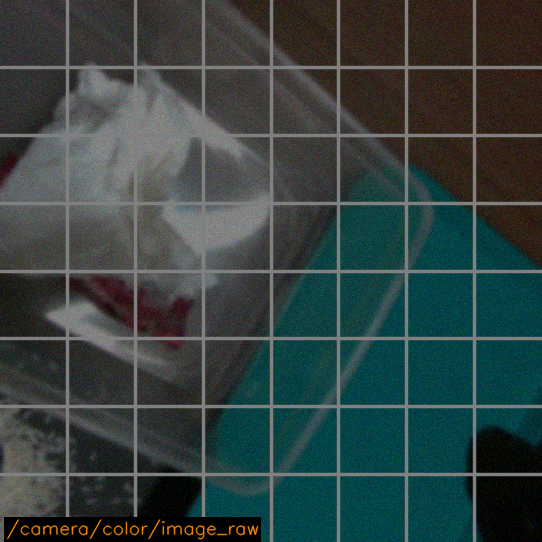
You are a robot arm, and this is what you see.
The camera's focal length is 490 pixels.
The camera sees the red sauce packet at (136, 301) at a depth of 27.2 cm.
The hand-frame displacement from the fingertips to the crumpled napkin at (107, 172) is 6.9 cm left, 0.5 cm up and 18.5 cm forward.
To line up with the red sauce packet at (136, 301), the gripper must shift left.
